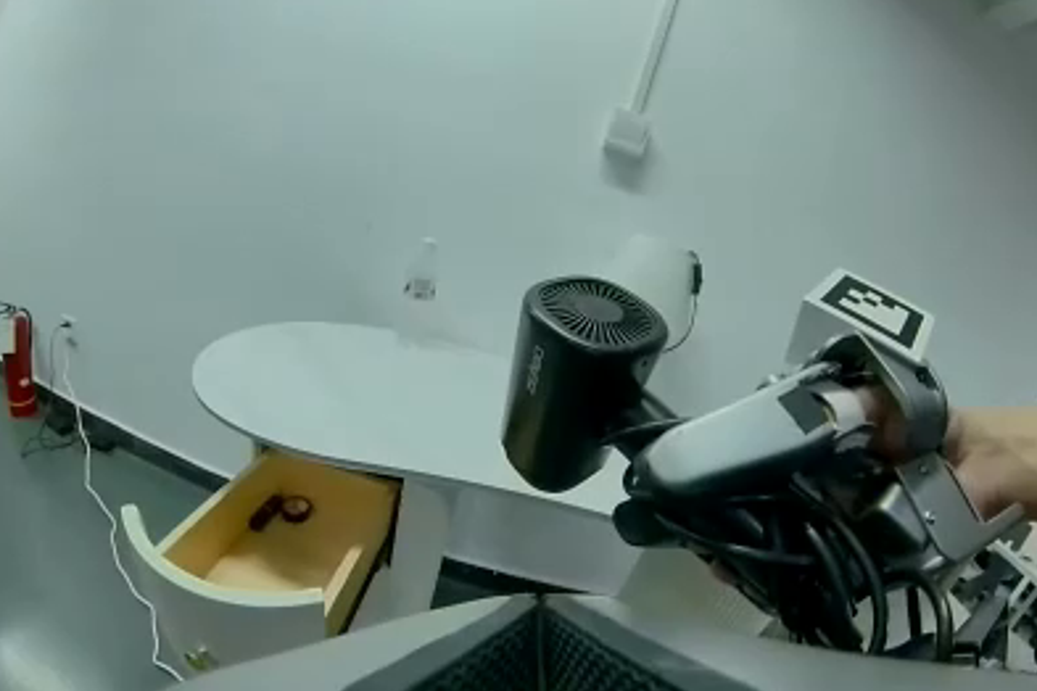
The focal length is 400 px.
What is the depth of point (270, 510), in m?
0.563
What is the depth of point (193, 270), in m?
0.883
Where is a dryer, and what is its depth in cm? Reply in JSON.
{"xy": [576, 378], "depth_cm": 17.6}
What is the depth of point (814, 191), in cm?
78.7
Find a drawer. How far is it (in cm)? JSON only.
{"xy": [257, 534], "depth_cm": 52.8}
